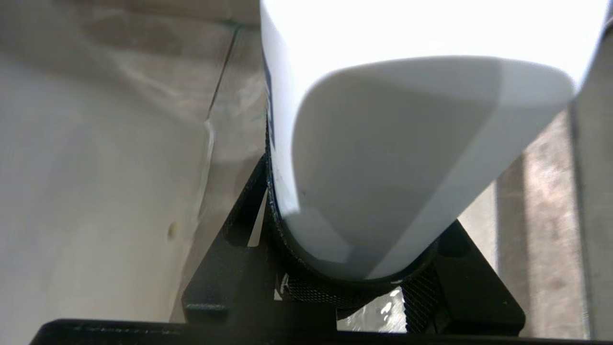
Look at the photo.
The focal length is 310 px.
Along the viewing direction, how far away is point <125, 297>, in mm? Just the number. 242
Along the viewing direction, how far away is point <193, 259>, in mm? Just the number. 305
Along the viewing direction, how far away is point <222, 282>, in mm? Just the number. 69
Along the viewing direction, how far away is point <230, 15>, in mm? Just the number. 388
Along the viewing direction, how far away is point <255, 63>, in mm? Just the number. 377
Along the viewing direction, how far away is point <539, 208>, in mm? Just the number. 251
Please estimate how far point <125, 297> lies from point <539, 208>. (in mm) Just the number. 344
